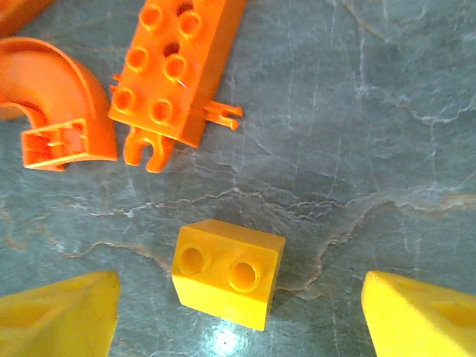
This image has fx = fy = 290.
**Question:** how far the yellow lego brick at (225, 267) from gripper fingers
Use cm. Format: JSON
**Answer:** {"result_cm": 1.2}

